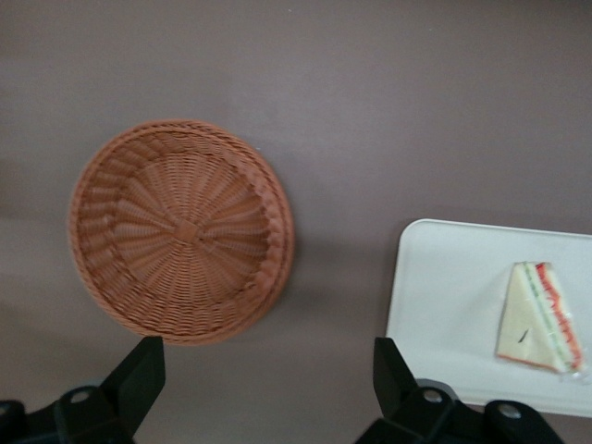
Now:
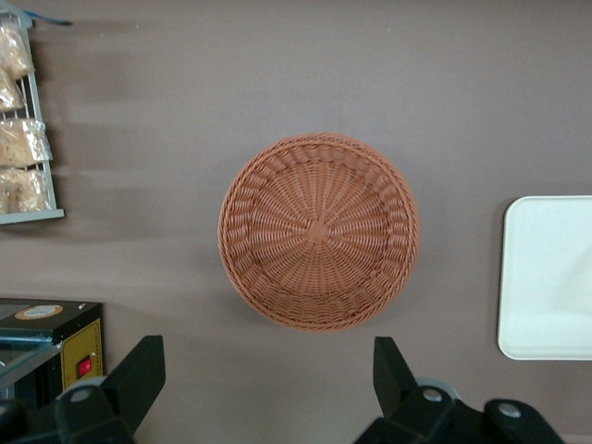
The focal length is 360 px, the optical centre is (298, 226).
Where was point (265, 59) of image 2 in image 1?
[147, 28]
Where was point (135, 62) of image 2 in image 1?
out of view
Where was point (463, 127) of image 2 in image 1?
[364, 132]
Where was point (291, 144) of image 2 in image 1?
[155, 129]
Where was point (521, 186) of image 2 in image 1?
[421, 207]
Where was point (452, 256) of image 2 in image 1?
[340, 276]
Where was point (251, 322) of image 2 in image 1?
[113, 324]
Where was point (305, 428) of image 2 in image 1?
out of view
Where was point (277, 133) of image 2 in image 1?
[156, 115]
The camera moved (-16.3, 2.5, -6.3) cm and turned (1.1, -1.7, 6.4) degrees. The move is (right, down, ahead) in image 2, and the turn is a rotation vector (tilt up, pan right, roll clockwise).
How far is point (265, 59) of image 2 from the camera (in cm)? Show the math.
In image 1: (147, 28)
Lens distortion: small
Corrected for the turn = (147, 28) rotated by (-1.1, 1.7, -6.4) degrees = (141, 56)
Shift in x = 141 − 265 = -124 px
Pixels from centre = 141 − 298 = -157 px
Depth = (focal length × move right − pixels from centre × move ahead) / shift = (360 × (-16.3) − (-157) × (-6.3)) / (-124) = (-5868 − 989.1) / (-124) = -6857.1 / (-124) = 55.3 cm
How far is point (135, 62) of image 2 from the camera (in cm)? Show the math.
In image 1: out of view, so can't triangulate
Estimated depth ≈ 55.9 cm
